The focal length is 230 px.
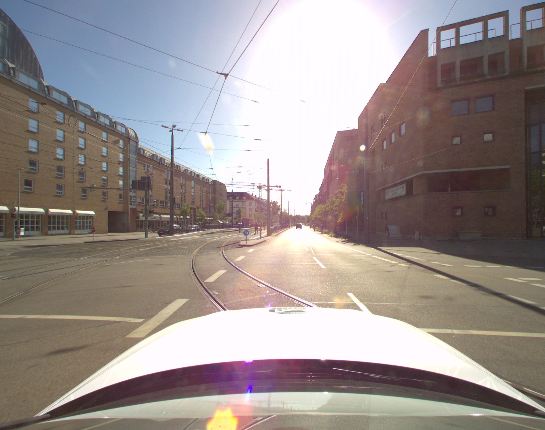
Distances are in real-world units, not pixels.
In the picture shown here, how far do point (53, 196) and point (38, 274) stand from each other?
37461 mm

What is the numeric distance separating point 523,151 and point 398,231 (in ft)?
40.2

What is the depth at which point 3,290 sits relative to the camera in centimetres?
608

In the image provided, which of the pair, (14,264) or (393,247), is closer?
(14,264)

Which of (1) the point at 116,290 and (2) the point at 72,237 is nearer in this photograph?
(1) the point at 116,290

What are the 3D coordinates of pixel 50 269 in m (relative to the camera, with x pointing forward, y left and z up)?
(9.12, 8.40, -2.07)

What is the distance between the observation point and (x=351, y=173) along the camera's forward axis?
1876 inches

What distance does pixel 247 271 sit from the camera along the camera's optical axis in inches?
306

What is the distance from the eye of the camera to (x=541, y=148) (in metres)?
18.2

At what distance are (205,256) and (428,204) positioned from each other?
20.7 meters

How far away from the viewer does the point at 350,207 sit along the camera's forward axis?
88.3 ft

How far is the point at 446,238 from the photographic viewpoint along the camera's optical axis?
20.4 meters

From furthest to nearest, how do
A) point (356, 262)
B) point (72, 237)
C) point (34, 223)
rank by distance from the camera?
point (72, 237) > point (34, 223) > point (356, 262)

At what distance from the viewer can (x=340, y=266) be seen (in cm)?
856

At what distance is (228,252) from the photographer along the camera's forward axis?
532 inches

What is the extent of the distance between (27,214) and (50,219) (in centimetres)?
682

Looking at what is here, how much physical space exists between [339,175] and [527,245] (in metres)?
34.9

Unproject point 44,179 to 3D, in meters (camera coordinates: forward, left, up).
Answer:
(34.90, 32.66, 5.06)

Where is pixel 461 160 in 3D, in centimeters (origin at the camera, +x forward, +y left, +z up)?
(2020, -1742, 492)

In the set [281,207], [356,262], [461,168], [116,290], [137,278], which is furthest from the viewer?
[281,207]

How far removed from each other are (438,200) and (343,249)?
12464mm

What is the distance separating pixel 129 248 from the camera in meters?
16.9

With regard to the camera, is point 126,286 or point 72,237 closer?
point 126,286
